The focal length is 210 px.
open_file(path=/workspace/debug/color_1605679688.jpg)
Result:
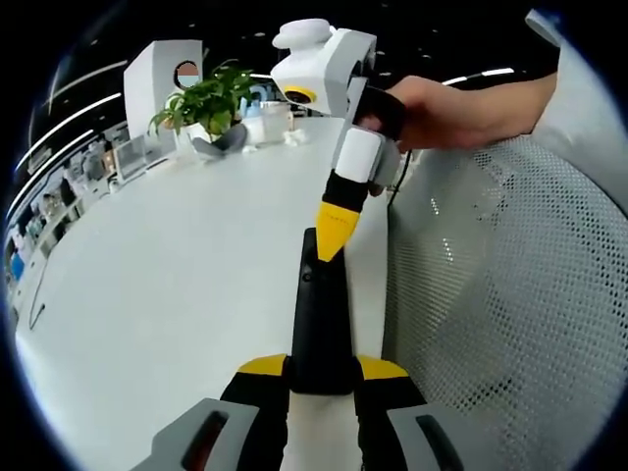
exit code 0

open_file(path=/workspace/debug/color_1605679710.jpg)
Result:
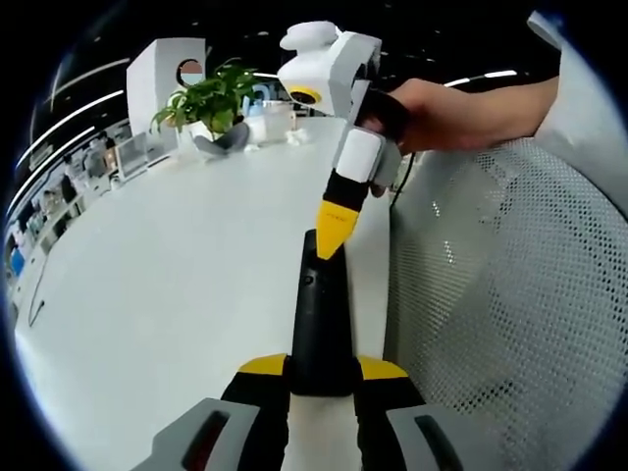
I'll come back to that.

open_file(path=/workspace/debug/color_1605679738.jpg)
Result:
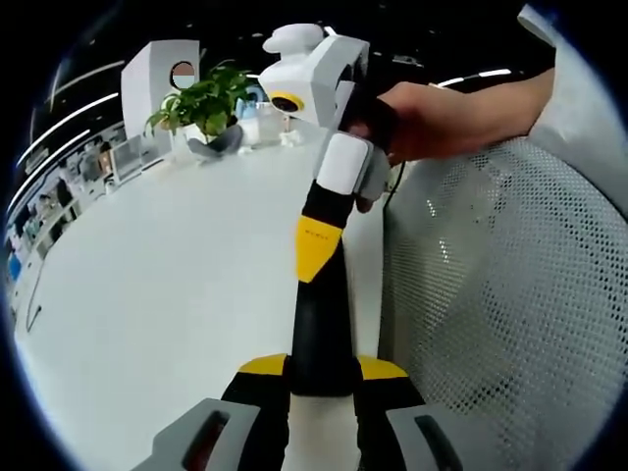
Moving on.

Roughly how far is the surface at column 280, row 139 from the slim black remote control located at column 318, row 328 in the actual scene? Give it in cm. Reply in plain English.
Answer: Taking depth into account, the surface at column 280, row 139 and the slim black remote control located at column 318, row 328 are 57.6 centimeters apart.
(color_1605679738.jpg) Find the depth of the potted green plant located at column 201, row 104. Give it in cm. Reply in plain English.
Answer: The range from the camera to the potted green plant located at column 201, row 104 is 41.1 centimeters.
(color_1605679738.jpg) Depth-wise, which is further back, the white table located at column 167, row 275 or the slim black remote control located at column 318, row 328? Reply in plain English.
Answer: When the white table located at column 167, row 275 and the slim black remote control located at column 318, row 328 are compared by camera distance, the farther is the white table.
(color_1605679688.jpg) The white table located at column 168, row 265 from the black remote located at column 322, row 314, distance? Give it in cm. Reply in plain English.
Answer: The actual distance between the white table located at column 168, row 265 and the black remote located at column 322, row 314 is close to 18.3 centimeters.
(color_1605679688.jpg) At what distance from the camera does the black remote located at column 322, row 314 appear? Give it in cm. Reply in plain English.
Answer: The photo places the black remote located at column 322, row 314 at a depth of 13.7 centimeters.
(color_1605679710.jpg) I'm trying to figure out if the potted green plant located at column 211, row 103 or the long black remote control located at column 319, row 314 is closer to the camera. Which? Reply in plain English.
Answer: Of the long black remote control located at column 319, row 314 and the potted green plant located at column 211, row 103, the one nearer the lens is the long black remote control.
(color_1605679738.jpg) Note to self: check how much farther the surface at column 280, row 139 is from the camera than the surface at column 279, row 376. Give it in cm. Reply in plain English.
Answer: The camera's distance to the surface at column 280, row 139 is greater than its distance to the surface at column 279, row 376 by 46.0 centimeters.
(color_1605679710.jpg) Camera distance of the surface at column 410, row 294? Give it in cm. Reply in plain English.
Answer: The surface at column 410, row 294 is at a depth of 16.7 centimeters.
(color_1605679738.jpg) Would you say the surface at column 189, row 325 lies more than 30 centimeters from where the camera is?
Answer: no
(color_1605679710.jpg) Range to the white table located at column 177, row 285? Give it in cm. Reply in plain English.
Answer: From where the picture was taken, the white table located at column 177, row 285 is about 16.3 centimeters away.
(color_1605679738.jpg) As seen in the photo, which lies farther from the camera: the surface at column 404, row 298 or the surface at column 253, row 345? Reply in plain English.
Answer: Between the surface at column 404, row 298 and the surface at column 253, row 345, the object deeper in the scene is the surface at column 404, row 298.
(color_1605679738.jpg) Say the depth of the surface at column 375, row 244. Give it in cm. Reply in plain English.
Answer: Measured from the camera, the surface at column 375, row 244 is 20.7 centimeters away.
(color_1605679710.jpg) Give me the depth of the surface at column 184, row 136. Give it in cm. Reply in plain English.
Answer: The distance between the lens and the surface at column 184, row 136 is 52.7 centimeters.
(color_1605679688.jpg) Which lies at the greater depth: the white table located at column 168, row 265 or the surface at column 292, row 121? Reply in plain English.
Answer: Of the pair the white table located at column 168, row 265 and the surface at column 292, row 121, the one farther out is the surface at column 292, row 121.
